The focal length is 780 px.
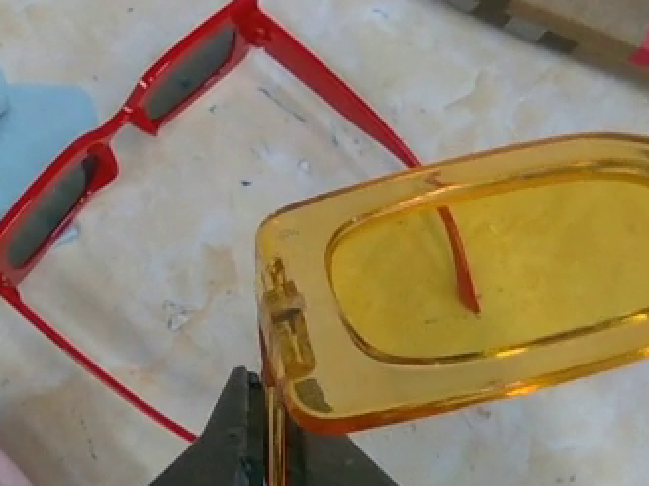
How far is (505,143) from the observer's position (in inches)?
13.72

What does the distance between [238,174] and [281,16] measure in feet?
0.253

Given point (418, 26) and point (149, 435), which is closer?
point (149, 435)

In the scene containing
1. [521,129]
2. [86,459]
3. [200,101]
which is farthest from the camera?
[521,129]

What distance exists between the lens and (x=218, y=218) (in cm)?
31.2

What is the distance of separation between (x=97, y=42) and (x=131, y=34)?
15 mm

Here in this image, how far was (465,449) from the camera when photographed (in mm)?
305

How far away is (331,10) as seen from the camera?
350mm

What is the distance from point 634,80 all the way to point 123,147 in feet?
0.772

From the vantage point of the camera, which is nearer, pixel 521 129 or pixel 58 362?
pixel 58 362

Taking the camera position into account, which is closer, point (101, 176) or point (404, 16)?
point (101, 176)

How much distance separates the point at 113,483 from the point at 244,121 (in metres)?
0.154

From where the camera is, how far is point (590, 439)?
31.7 centimetres

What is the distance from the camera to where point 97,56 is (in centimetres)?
32.1

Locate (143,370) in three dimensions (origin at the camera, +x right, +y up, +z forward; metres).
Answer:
(-0.069, -0.049, 0.288)

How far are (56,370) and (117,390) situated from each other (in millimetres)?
30

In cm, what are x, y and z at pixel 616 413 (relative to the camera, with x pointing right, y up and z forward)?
(12.1, -7.1, 32.3)

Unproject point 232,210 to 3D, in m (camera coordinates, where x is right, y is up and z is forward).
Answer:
(-0.038, 0.013, 0.314)

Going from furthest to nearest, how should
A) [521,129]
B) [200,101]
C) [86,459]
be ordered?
[521,129] → [200,101] → [86,459]

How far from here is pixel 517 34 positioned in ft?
1.184

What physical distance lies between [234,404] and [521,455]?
0.216 metres

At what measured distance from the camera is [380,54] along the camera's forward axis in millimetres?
349

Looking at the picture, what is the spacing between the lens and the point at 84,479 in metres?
0.272
